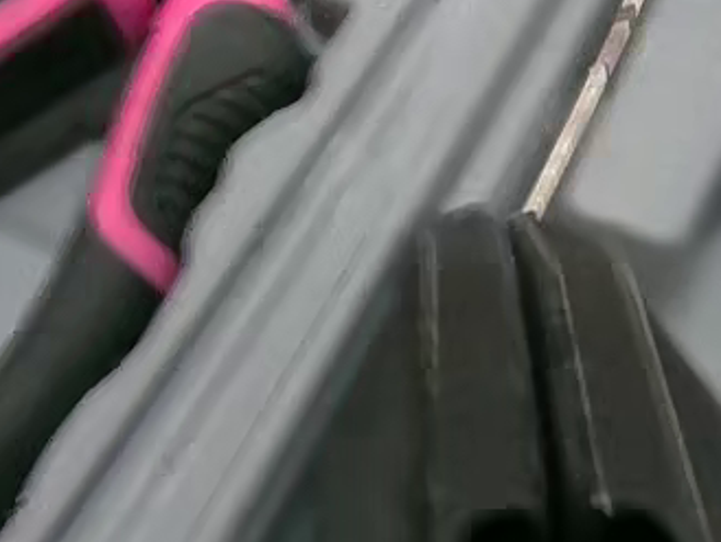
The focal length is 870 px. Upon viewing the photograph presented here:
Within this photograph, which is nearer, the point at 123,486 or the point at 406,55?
the point at 123,486

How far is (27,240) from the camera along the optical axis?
4.43 inches

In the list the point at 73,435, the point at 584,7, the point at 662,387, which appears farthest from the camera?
the point at 584,7

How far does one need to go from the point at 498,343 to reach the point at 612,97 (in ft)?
0.165

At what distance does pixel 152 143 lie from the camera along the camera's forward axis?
0.101 m

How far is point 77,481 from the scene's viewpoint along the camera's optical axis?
8.1 centimetres

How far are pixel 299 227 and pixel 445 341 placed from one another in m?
0.030

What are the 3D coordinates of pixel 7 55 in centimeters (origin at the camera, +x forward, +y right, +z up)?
(10.9, -4.2, 2.6)

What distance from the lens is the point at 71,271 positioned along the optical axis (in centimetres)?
9.5

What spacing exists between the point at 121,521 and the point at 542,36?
0.251 ft

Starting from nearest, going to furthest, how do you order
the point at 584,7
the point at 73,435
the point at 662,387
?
the point at 662,387 → the point at 73,435 → the point at 584,7

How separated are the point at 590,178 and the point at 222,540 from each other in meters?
0.056

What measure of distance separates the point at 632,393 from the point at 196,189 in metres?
0.059

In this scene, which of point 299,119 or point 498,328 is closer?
point 498,328

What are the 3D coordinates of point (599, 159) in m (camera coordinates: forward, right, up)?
(0.100, 0.028, 0.013)

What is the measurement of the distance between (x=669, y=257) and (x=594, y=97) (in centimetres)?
2.5

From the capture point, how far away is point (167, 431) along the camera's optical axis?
84 millimetres

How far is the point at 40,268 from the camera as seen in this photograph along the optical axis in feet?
0.364

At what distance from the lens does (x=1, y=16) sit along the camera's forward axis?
108mm

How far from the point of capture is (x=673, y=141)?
0.101 metres

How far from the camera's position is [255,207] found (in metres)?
0.096

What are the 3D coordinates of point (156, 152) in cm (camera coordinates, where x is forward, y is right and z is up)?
(10.1, -2.3, 1.3)

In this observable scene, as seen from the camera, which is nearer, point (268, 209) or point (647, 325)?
point (647, 325)
